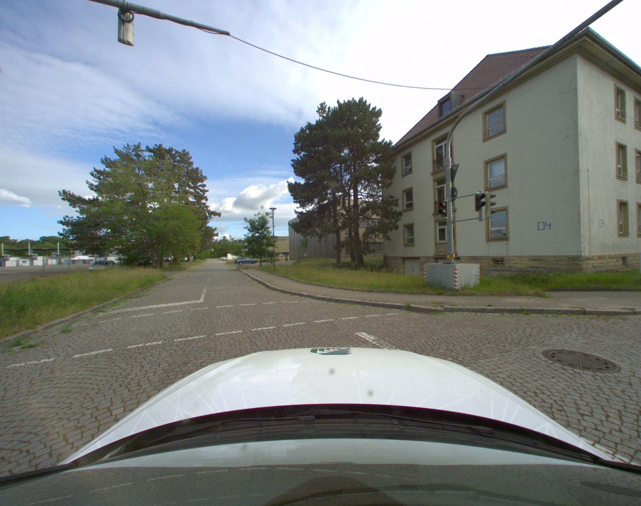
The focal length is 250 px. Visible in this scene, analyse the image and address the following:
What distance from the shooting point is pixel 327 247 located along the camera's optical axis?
42.1 metres

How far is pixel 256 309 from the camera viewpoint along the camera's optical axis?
729cm

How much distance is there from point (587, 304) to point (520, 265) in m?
10.2

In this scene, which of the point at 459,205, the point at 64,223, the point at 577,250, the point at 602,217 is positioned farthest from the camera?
the point at 64,223

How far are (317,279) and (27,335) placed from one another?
971 cm

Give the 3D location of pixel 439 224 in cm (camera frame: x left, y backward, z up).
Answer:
(-1033, -2112, 240)

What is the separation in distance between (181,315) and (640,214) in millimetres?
27339

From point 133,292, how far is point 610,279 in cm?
2100

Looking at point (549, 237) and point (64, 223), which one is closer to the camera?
point (549, 237)

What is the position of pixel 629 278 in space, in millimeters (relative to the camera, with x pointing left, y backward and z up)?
(-12108, -9296, -985)

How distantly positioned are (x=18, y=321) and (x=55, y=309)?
68.9 inches

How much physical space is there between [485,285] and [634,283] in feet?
18.9

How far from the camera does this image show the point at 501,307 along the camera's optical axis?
658 centimetres

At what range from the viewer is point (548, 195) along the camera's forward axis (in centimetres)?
1379

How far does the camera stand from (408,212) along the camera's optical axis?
2411 centimetres

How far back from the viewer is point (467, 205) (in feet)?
59.8

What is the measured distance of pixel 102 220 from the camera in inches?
1204

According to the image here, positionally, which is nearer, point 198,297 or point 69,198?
point 198,297

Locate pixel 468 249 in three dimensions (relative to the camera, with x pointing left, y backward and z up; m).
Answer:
(-11.26, -18.37, 0.25)

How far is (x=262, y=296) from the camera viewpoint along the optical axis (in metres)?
9.93

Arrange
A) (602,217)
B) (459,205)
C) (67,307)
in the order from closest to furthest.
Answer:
(67,307) < (602,217) < (459,205)

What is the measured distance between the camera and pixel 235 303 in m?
8.27

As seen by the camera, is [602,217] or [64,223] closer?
[602,217]
